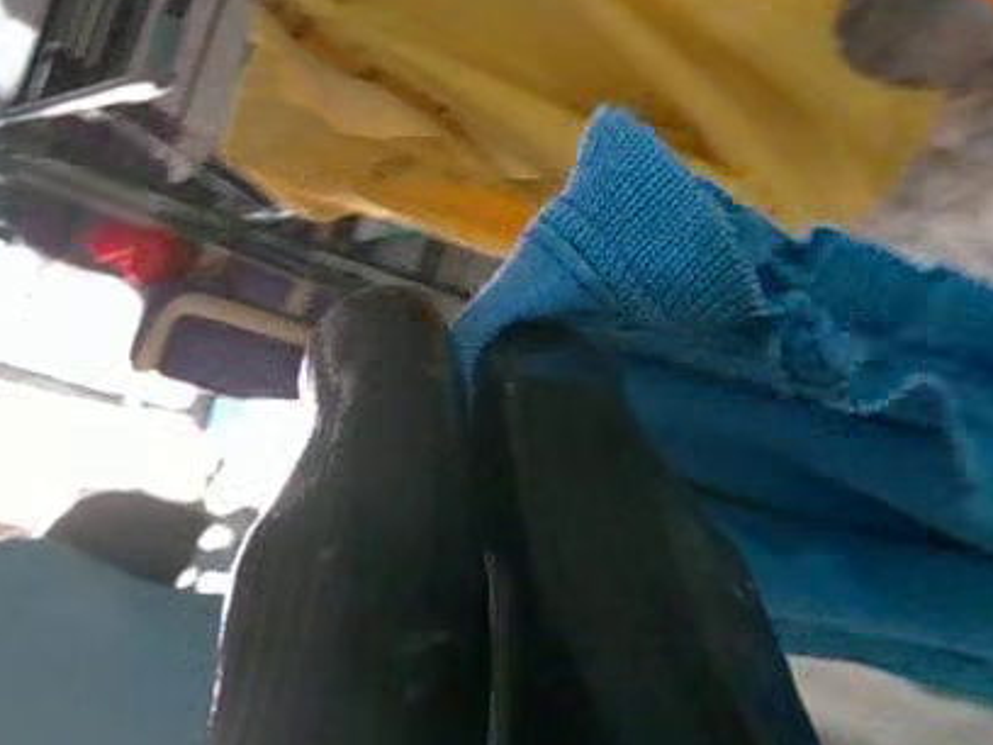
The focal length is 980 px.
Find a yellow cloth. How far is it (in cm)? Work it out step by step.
Pixel: (422, 88)
Edges: (257, 23), (916, 153)
Size in pixels = √((916 − 257)² + (153 − 23)²) = 672 px
Actual size ≈ 55.0 cm
Distance from the camera = focal length × actual size / size in pixels = 980 × 55.0 / 672 = 80.2 cm
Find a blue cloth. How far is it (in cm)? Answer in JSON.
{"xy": [930, 512], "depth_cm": 10.2}
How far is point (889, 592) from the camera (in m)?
0.105
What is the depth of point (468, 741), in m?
0.061
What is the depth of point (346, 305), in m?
0.086
